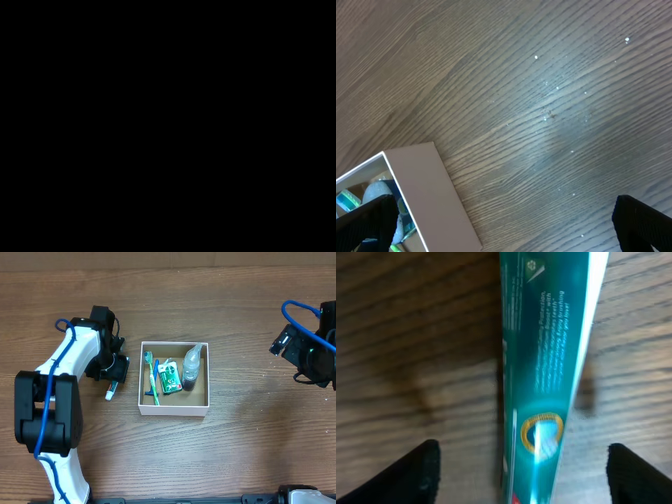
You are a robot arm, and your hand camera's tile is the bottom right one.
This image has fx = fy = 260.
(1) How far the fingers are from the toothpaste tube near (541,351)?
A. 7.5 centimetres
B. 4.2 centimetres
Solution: B.
